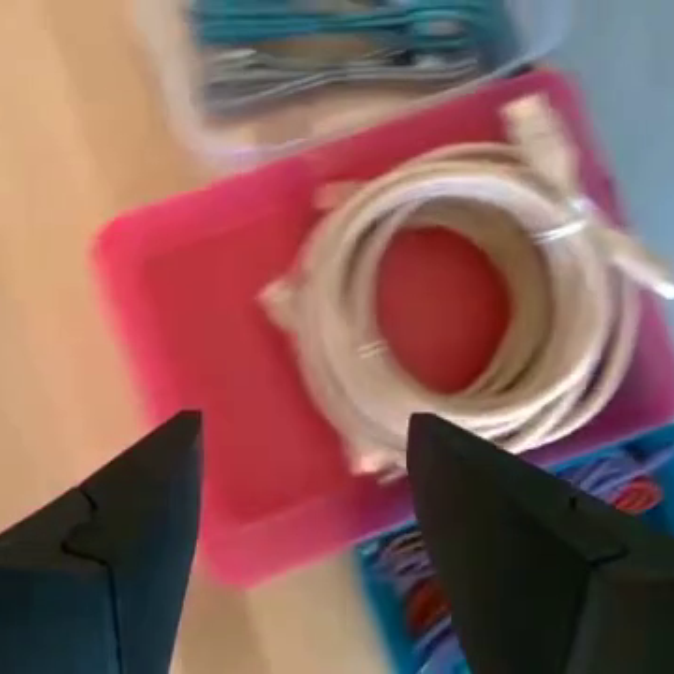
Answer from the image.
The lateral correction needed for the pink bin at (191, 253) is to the left.
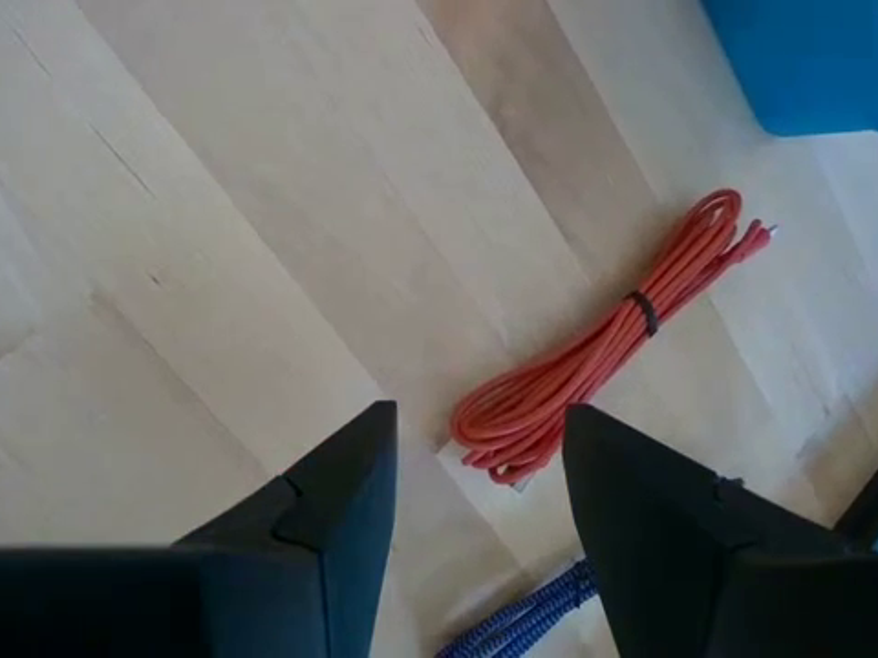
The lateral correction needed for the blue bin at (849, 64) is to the right.
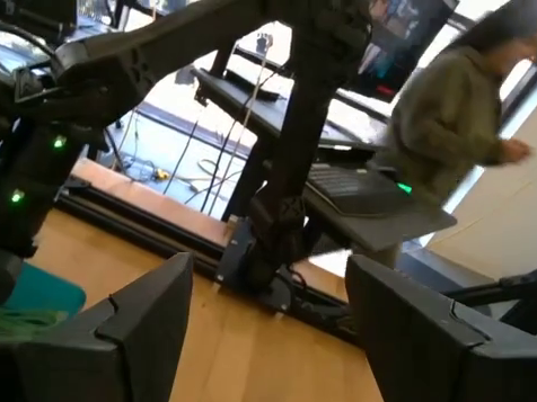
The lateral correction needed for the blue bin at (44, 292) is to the left.
